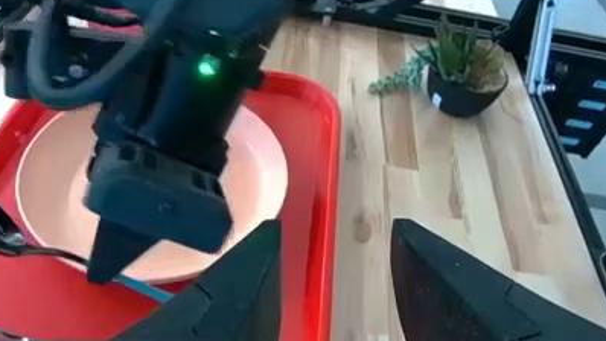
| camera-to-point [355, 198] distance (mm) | 538 |
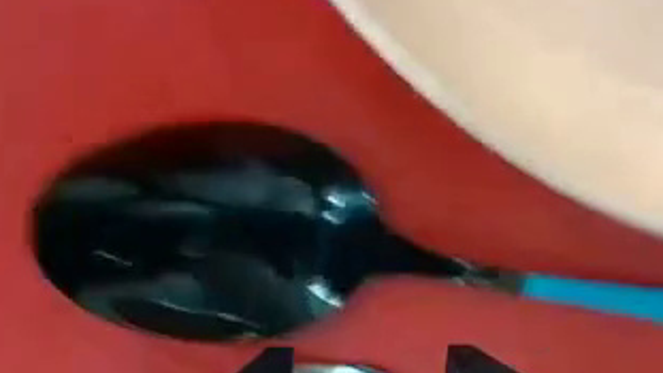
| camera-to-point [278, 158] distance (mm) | 132 |
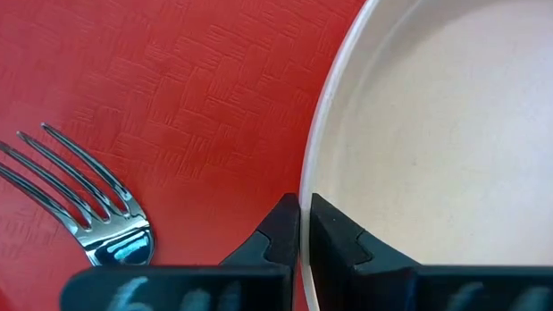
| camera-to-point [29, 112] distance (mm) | 94 |
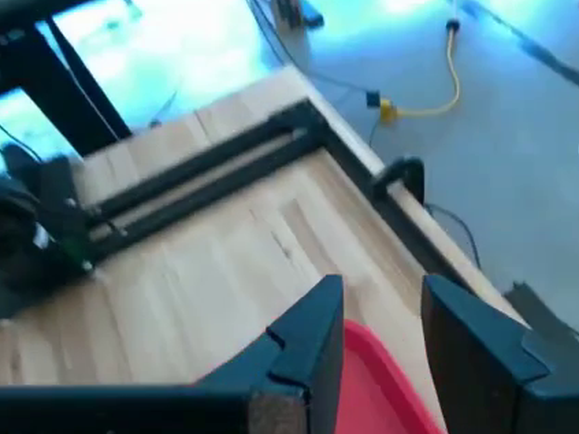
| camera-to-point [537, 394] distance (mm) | 53 |
